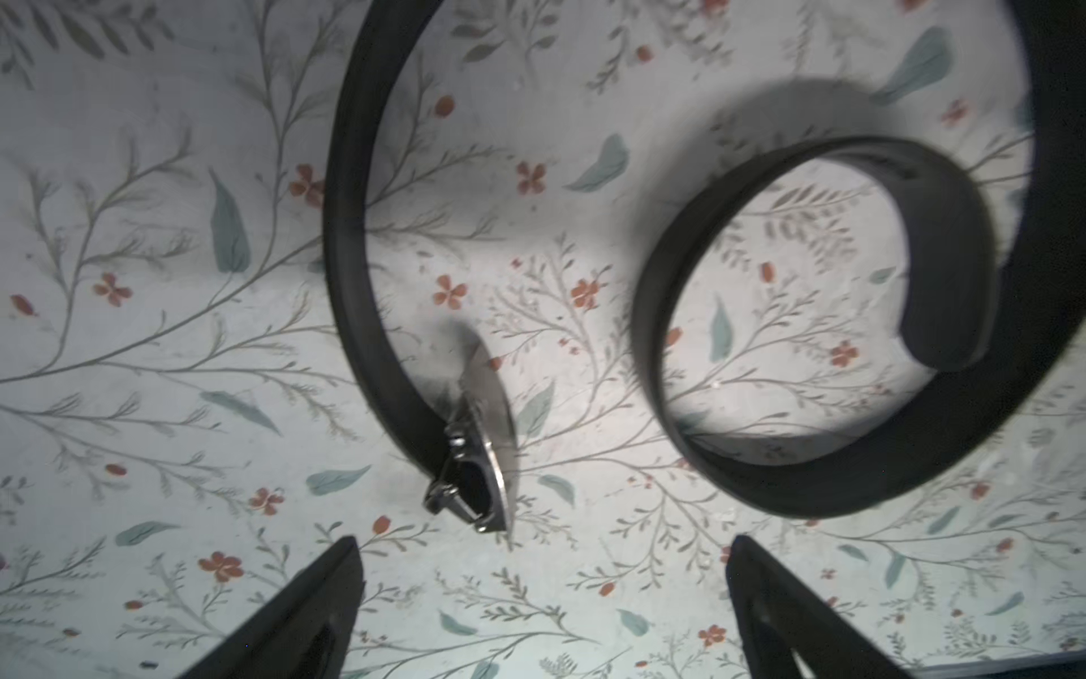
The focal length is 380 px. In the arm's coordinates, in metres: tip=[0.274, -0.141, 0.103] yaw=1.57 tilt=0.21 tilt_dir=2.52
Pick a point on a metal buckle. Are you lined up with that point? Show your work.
Metal buckle: at (477, 448)
Where the gripper would land: (520, 395)
Offset right in the picture ≈ -0.018 m
Offset up in the picture ≈ 0.000 m
Picture right, in the arm's axes = (cos(yaw), sin(yaw)) = (cos(1.57), sin(1.57)) = (0.001, 1.000)
Picture up, in the arm's axes = (-sin(yaw), cos(yaw)) = (-1.000, 0.001)
Move = offset right × picture right + offset up × picture up = -0.018 × (0.001, 1.000) + 0.000 × (-1.000, 0.001) = (0.000, -0.018) m
Goal = tip + move = (0.274, -0.141) + (0.000, -0.018) = (0.274, -0.159) m
Distance to move = √(0.000² + (-0.018)²) = 0.018 m
Lined up (within 0.02 m)? 0.018 < 0.02, so yes
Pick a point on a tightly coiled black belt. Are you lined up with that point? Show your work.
Tightly coiled black belt: at (970, 333)
Where the gripper would land: (520, 395)
Offset right in the picture ≈ 0.191 m
Offset up in the picture ≈ 0.029 m
Picture right, in the arm's axes = (cos(yaw), sin(yaw)) = (cos(1.57), sin(1.57)) = (0.001, 1.000)
Picture up, in the arm's axes = (-sin(yaw), cos(yaw)) = (-1.000, 0.001)
Move = offset right × picture right + offset up × picture up = 0.191 × (0.001, 1.000) + 0.029 × (-1.000, 0.001) = (-0.029, 0.191) m
Goal = tip + move = (0.274, -0.141) + (-0.029, 0.191) = (0.245, 0.050) m
Distance to move = √((-0.029)² + 0.191²) = 0.193 m
Lined up (within 0.02 m)? 0.193 ≥ 0.02, so no
